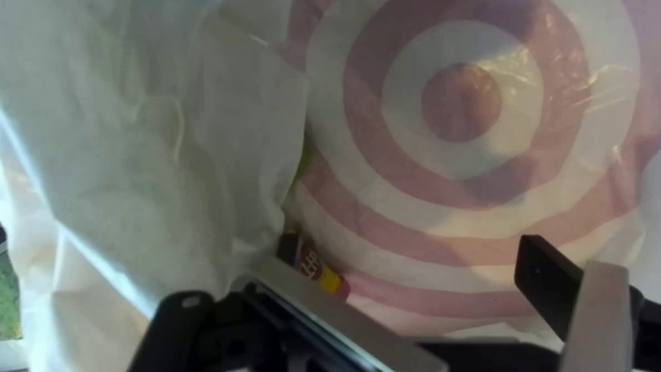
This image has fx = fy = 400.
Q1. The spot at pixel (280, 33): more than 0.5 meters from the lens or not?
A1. no

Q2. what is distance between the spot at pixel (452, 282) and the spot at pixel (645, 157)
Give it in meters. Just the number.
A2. 0.130

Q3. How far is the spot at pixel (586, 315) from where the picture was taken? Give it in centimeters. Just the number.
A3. 9.8

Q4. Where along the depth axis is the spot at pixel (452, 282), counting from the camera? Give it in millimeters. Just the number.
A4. 271

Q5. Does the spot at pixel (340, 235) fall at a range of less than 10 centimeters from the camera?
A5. no

